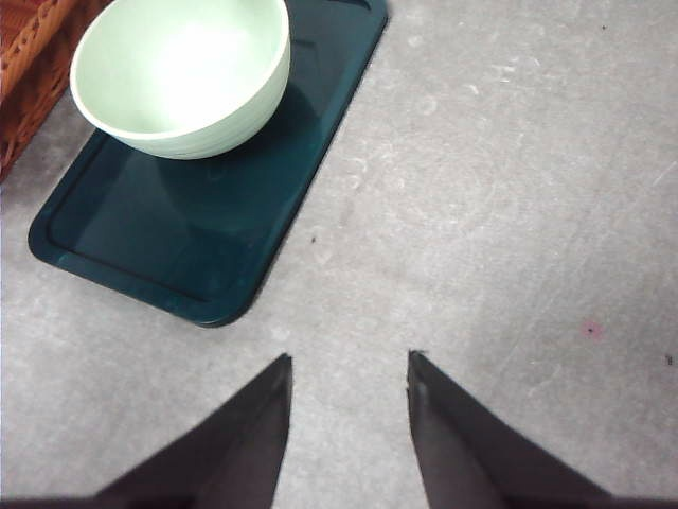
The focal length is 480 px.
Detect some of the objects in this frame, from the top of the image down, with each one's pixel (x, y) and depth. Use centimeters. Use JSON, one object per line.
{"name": "brown wicker basket", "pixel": [39, 38], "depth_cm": 30.3}
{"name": "light green bowl", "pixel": [168, 79], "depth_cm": 32.7}
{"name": "dark green tray", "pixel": [196, 241], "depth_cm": 29.5}

